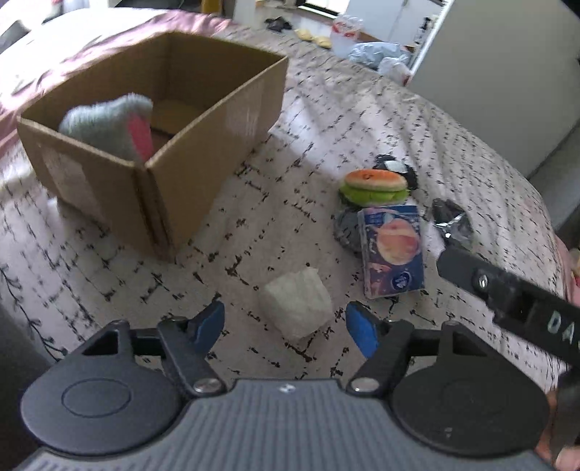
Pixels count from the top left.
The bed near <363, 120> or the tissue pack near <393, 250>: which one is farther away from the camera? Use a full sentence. Looking at the bed near <363, 120> and the tissue pack near <393, 250>, the one further back is the bed.
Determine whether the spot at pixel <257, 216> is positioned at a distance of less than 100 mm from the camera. No.
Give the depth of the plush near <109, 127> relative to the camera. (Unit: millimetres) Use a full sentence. The photo places the plush near <109, 127> at a depth of 130 mm.
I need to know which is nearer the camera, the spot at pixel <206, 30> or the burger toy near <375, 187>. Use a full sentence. Between the spot at pixel <206, 30> and the burger toy near <375, 187>, the one more in the foreground is the burger toy near <375, 187>.
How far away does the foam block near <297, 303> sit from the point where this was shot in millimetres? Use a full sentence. From where the picture was taken, the foam block near <297, 303> is about 174 mm away.
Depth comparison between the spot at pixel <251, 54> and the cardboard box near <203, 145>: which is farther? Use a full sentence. Comparing how far the spot at pixel <251, 54> and the cardboard box near <203, 145> are from the camera, the farther is the spot at pixel <251, 54>.
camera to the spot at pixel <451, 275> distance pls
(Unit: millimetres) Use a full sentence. The estimated depth of the spot at pixel <451, 275> from the camera is 110 mm.
